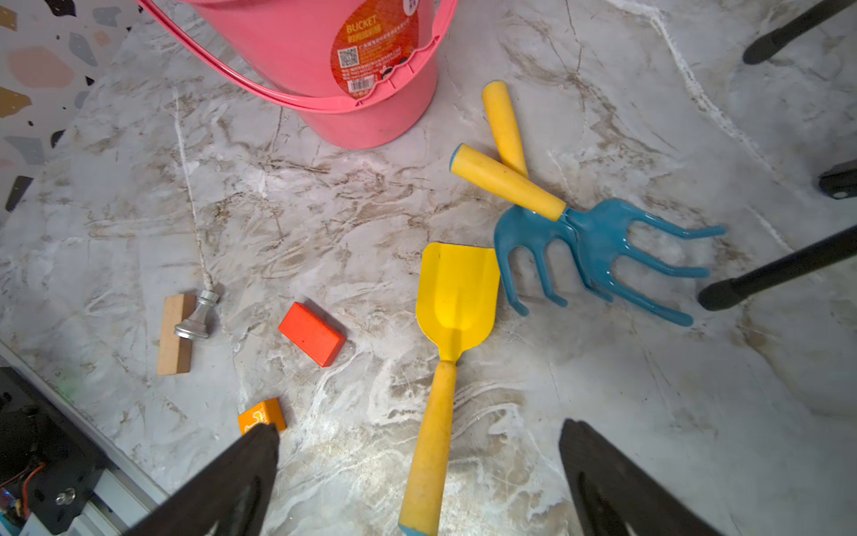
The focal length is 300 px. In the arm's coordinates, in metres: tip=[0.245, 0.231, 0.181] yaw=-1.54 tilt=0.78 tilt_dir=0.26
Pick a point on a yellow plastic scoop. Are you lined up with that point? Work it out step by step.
Yellow plastic scoop: pixel (459, 272)
Where the gripper would land, going straight down: (465, 391)
Offset right in the image ≈ -0.002 m
Offset up in the image ≈ 0.095 m
Image right, in the arm's axes = (cos(yaw), sin(yaw)) = (cos(-1.54), sin(-1.54)) = (0.031, -1.000)
Image up, in the arm's axes = (-sin(yaw), cos(yaw)) = (1.000, 0.031)
Move = offset right · image right + offset up · image up = -0.002 · (0.031, -1.000) + 0.095 · (1.000, 0.031) = (0.095, 0.005) m
Target = tip + move = (0.245, 0.231) + (0.095, 0.005) = (0.340, 0.236) m
Distance to move = √(0.095² + 0.005²) = 0.095 m
Lined up (within 0.02 m)? 0.095 ≥ 0.02, so no
